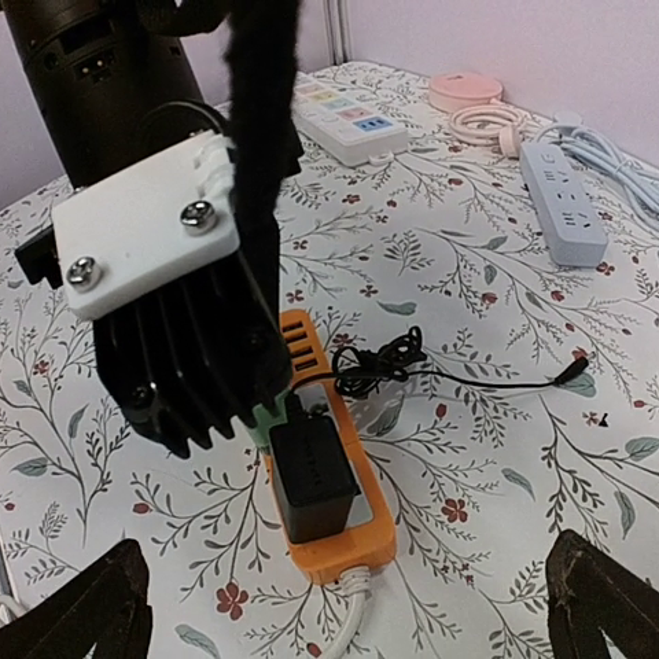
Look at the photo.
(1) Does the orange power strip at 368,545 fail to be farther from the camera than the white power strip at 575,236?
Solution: yes
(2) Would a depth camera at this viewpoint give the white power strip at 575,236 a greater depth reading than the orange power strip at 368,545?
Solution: yes
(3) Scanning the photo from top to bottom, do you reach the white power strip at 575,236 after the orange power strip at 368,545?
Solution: no
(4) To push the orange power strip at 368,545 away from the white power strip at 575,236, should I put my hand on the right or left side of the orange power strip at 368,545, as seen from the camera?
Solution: right
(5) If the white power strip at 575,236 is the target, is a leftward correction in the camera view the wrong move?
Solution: yes
